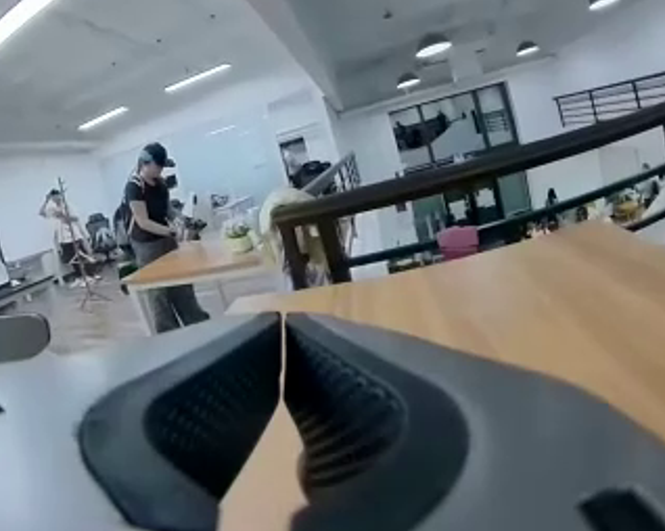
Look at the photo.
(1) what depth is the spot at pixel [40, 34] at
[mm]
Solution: roughly 2153 millimetres
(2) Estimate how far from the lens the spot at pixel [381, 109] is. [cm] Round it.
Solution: roughly 614 centimetres
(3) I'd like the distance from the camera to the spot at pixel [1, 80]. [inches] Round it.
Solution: roughly 100 inches
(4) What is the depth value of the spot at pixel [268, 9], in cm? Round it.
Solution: roughly 148 centimetres
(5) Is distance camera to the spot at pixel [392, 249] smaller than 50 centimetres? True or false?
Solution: false
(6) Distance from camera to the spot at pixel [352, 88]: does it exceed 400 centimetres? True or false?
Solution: true
